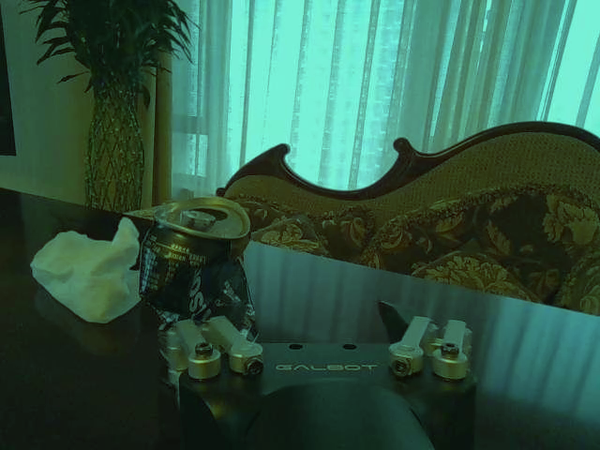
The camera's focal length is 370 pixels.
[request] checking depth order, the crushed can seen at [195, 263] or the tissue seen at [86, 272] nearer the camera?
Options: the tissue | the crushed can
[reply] the crushed can
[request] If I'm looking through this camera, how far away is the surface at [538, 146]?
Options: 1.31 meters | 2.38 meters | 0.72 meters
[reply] 1.31 meters
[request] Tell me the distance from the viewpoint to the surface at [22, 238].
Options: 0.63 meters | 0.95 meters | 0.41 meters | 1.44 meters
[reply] 0.41 meters
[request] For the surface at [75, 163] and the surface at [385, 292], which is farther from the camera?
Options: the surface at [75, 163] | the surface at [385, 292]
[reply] the surface at [75, 163]
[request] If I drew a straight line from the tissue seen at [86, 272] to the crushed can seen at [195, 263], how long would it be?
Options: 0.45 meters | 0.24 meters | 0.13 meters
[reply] 0.13 meters
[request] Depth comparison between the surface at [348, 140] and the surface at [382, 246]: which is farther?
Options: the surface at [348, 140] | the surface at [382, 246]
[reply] the surface at [348, 140]
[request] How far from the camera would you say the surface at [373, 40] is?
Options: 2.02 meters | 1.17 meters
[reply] 2.02 meters
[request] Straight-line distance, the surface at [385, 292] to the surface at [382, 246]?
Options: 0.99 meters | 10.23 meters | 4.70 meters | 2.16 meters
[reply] 0.99 meters
